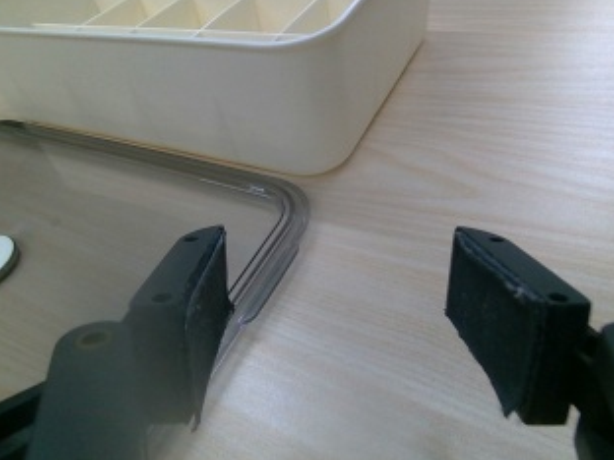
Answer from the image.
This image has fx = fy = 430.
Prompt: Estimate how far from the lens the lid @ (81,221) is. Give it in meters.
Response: 0.234 meters

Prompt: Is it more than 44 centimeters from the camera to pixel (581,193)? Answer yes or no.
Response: no

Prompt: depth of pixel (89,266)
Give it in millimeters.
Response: 210 millimeters

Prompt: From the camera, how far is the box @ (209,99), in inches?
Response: 8.2 inches

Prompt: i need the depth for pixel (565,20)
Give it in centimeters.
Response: 30.1 centimeters

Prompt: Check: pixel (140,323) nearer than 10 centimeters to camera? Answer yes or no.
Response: yes

